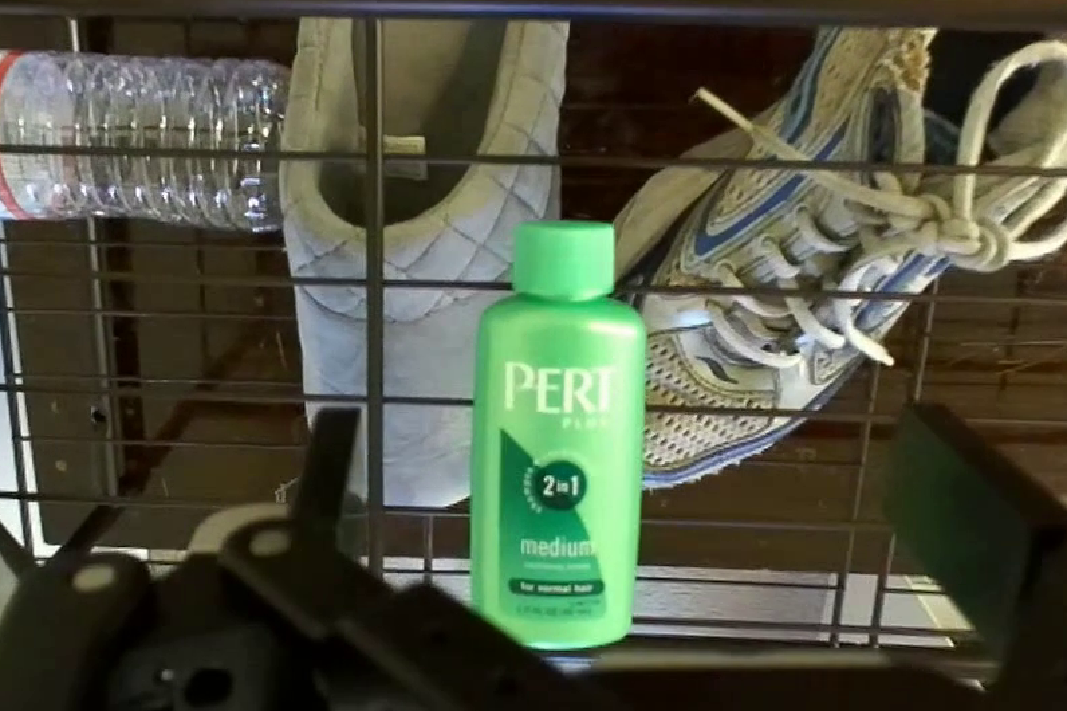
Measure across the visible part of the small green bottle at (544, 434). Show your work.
True size ~ 3.8 cm
Endpoints: (474, 432), (643, 437)
Size in pixels = sqrt((643 - 474)**2 + (437 - 432)**2) = 169 px
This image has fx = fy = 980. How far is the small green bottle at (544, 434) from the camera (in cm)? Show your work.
Distance from the camera = focal length * true size / size in pixels = 980 * 3.8 / 169 = 22.0 cm
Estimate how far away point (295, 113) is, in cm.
33.3
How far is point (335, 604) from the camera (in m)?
0.099
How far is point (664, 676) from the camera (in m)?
0.092
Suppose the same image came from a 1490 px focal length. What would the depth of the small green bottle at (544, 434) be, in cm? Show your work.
Distance from the camera = focal length * true size / size in pixels = 1490 * 3.8 / 169 = 33.5 cm
